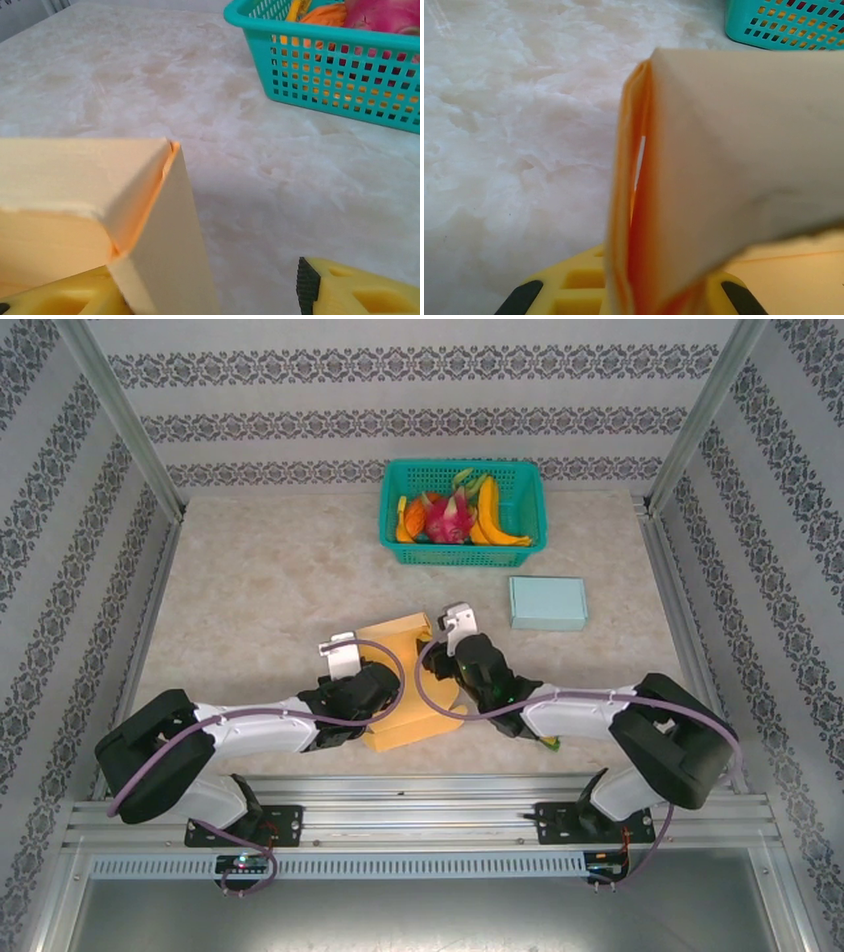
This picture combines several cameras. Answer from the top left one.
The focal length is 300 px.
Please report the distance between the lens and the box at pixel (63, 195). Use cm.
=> Around 6.4 cm.
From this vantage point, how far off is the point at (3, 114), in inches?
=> I'd estimate 15.5 in.
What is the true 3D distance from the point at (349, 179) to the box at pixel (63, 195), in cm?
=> It's about 24.5 cm.
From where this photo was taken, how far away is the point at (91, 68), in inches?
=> It's about 17.9 in away.
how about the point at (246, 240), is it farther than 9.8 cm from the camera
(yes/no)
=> yes
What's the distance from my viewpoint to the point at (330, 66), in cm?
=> Somewhere near 26.1 cm.
